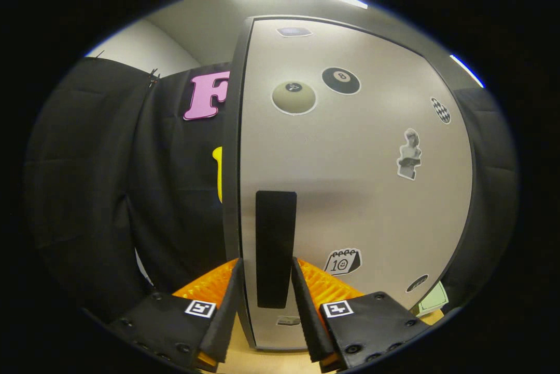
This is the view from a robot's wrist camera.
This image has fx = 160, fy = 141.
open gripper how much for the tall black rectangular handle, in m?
0.034m
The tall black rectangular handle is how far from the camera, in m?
0.141m
